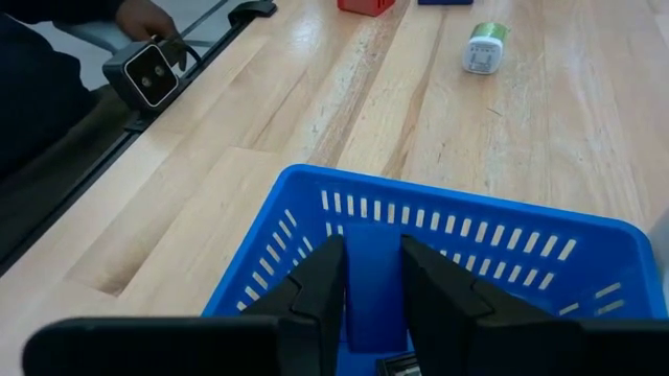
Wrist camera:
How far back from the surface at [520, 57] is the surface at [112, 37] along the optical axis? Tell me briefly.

About 12.4 inches.

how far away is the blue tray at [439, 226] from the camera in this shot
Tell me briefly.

Depth: 6.2 inches.

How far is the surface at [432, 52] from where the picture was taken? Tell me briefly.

Its depth is about 12.7 inches.

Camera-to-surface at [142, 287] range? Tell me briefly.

Roughly 7.9 inches from the viewpoint.

